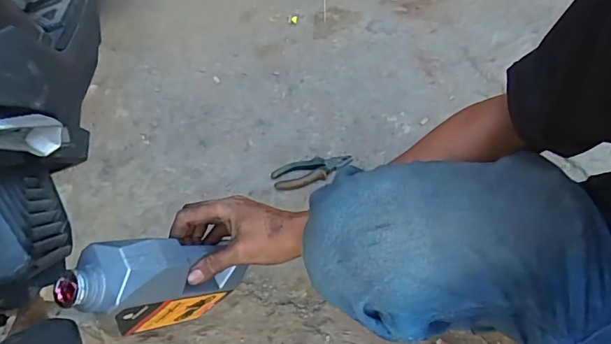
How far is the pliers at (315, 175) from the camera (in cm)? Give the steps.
Edge pixels: (274, 183), (352, 157)
Actual size across the view ≈ 15.6 cm
Apparent size = √((352 - 274)² + (183 - 157)²) = 82 px
Focal length ≈ 450 px
Distance from the camera = focal length × actual size / apparent size = 450 × 15.6 / 82 = 85.6 cm
